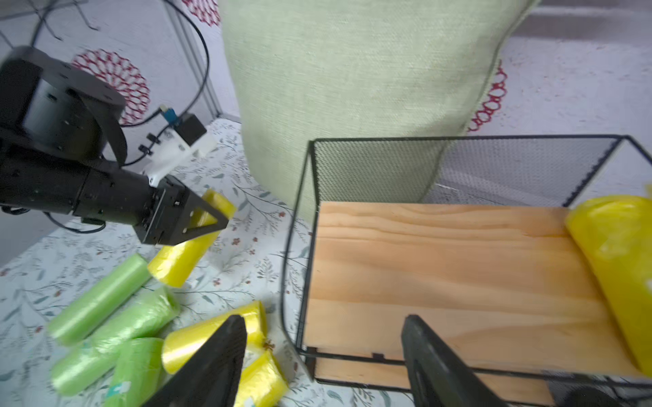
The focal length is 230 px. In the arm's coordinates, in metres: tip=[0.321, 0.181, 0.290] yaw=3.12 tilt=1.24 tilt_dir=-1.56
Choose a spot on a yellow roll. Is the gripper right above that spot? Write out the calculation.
Yellow roll: pixel (170, 267)
Spot straight below the gripper: (337, 379)
Error right in the image ≈ -0.214 m
Error up in the image ≈ 0.115 m
Image right, in the arm's axes = (cos(yaw), sin(yaw)) = (cos(3.12), sin(3.12)) = (-1.000, 0.022)
Image up, in the arm's axes = (-sin(yaw), cos(yaw)) = (-0.022, -1.000)
Move = error right × image right + error up × image up = -0.214 × (-1.000, 0.022) + 0.115 × (-0.022, -1.000) = (0.211, -0.120) m
Goal = tip + move = (0.321, 0.181) + (0.211, -0.120) = (0.532, 0.061) m
Length of the move = √(0.211² + (-0.120)²) = 0.243 m
Lined up (within 0.02 m)? 0.243 ≥ 0.02, so no
